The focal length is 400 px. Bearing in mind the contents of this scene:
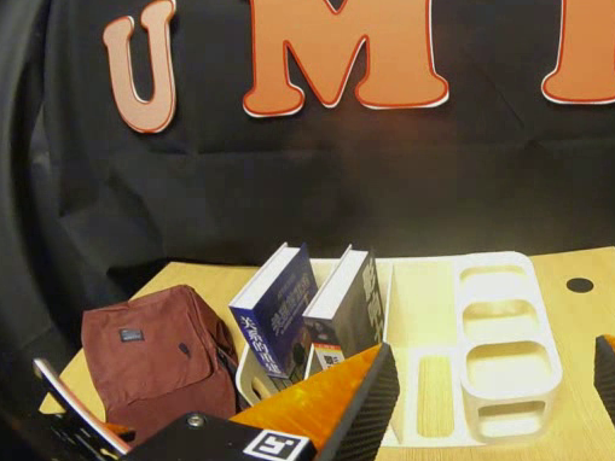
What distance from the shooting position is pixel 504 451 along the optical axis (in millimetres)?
359

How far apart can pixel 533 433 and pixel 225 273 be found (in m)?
0.749

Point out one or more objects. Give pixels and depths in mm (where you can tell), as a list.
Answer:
- bookshelf [494, 350]: 368 mm
- schoolbag [156, 355]
- white-spined book [347, 311]: 402 mm
- blue-spined book [277, 308]: 418 mm

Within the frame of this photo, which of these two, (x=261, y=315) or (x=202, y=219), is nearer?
(x=261, y=315)

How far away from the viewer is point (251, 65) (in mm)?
625

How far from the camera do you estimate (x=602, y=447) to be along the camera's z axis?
0.984 ft

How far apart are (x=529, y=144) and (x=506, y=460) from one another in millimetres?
567

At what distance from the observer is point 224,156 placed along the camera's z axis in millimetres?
749

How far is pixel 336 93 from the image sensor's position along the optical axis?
23.88 inches

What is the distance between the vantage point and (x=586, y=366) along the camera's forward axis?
42.3cm

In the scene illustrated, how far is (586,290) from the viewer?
0.568 m

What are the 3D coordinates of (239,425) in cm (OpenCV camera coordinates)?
(-2.6, 6.2, 9.8)

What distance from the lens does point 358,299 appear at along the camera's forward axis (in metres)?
0.433

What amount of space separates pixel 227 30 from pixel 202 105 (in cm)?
16.2

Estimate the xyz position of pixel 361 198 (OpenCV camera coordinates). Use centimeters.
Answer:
(10.1, -6.7, 71.7)

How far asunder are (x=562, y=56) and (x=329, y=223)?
55.8 cm

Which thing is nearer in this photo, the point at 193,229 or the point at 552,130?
the point at 552,130

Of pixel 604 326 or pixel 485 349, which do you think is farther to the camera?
pixel 604 326
